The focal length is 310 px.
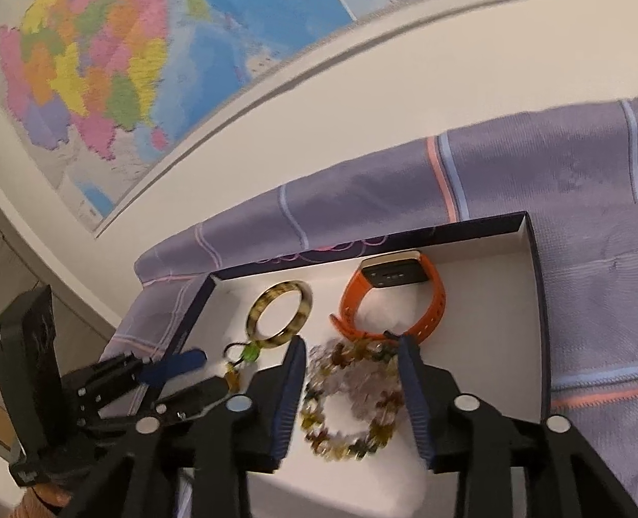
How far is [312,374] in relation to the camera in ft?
0.62

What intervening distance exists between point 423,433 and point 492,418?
0.062ft

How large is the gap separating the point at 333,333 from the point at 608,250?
0.19m

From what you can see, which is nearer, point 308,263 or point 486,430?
point 486,430

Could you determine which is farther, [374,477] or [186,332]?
[186,332]

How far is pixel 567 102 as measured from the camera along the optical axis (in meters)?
0.16

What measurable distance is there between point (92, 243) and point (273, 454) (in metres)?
0.93

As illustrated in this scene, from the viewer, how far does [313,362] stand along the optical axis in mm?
199

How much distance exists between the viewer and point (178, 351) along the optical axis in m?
0.28

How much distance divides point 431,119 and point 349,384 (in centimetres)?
20.9

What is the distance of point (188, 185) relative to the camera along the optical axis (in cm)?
39.7

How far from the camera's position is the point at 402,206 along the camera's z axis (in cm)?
26.9

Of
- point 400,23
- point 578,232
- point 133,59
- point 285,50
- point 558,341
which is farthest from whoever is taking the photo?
point 133,59

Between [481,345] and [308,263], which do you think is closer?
[481,345]

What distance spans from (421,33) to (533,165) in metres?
0.13

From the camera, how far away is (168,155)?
364 mm

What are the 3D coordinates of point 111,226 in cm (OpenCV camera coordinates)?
(-47.3, -7.4, 59.5)

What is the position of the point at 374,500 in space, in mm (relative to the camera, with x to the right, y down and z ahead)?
(24, 118, 118)

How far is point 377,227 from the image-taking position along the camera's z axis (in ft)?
0.96

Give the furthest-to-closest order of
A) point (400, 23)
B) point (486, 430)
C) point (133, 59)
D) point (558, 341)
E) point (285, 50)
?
point (133, 59) → point (285, 50) → point (400, 23) → point (558, 341) → point (486, 430)

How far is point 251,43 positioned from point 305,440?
30.4 centimetres

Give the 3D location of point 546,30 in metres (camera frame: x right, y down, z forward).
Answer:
(0.155, -0.166, 0.132)

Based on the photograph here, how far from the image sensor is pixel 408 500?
110 millimetres
